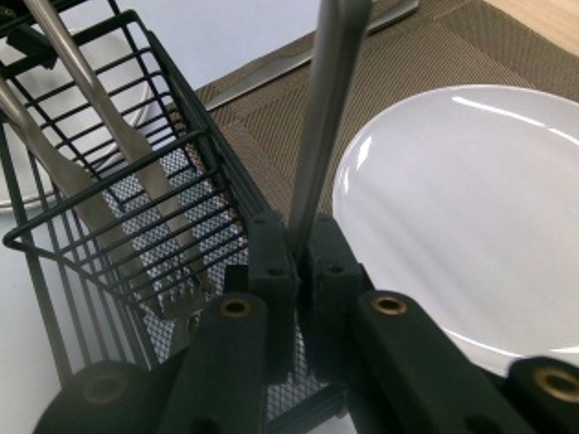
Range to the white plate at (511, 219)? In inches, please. 10.3 inches.
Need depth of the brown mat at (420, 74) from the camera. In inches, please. 13.3 inches.
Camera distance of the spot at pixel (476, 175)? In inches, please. 11.0 inches.
